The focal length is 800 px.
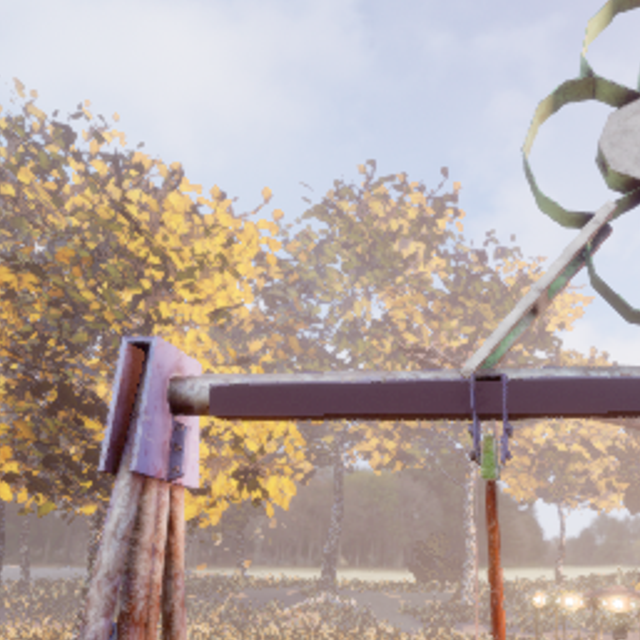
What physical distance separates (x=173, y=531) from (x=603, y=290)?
1540 millimetres

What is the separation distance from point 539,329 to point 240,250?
4996cm

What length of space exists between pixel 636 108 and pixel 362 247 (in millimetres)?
72846

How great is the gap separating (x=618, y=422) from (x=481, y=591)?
1564 inches

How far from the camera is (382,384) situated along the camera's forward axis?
231 centimetres

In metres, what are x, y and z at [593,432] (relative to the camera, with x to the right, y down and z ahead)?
(27.06, 11.24, 75.83)

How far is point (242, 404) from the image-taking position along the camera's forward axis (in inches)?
95.8

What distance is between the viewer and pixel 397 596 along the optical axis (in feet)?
248

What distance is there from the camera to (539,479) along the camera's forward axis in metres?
70.7

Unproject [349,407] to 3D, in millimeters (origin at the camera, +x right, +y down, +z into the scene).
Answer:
(95, 268, 2339)

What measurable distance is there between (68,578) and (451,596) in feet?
125

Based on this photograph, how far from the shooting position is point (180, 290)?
28472 mm

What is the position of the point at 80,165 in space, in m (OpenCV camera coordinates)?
(-12.30, -7.76, 43.72)

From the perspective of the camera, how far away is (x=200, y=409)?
8.15ft

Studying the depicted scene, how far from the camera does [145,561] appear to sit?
2.36 m

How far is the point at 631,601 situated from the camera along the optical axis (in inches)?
1208

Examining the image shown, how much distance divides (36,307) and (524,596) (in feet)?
189

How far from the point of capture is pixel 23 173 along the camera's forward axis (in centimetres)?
4052
